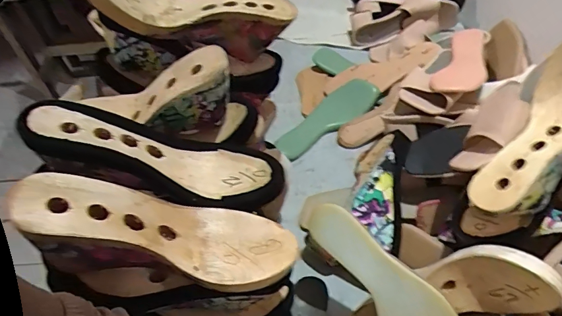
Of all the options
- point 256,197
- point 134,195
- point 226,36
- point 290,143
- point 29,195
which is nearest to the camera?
point 29,195

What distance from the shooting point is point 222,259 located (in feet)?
1.28

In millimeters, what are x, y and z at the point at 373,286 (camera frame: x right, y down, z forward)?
(108, 151, 504)

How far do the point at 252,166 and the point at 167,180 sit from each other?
0.09 meters

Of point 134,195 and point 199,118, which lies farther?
point 199,118

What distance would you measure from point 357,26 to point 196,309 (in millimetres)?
714

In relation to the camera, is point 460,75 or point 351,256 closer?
point 351,256

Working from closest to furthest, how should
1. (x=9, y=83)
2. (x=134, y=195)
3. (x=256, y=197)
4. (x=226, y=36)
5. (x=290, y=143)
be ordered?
1. (x=134, y=195)
2. (x=256, y=197)
3. (x=226, y=36)
4. (x=290, y=143)
5. (x=9, y=83)

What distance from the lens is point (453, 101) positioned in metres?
0.70

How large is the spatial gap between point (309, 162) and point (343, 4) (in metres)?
0.55

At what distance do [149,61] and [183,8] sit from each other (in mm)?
84

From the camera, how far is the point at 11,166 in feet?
5.58

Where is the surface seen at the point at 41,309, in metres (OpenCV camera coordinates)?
(-0.147, 0.093, 0.263)

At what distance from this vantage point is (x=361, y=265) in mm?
505

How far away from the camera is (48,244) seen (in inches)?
12.58

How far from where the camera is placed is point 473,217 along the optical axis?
1.692 ft

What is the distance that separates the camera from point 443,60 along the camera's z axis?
2.747 ft

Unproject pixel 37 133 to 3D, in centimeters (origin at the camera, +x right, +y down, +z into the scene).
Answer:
(-21.2, -2.1, 37.4)

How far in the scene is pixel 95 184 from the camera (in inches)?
13.88

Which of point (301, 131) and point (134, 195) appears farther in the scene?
point (301, 131)

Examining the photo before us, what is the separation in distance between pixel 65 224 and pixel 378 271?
1.111ft

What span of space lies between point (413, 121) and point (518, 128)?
0.664 feet

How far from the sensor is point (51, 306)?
0.27 meters
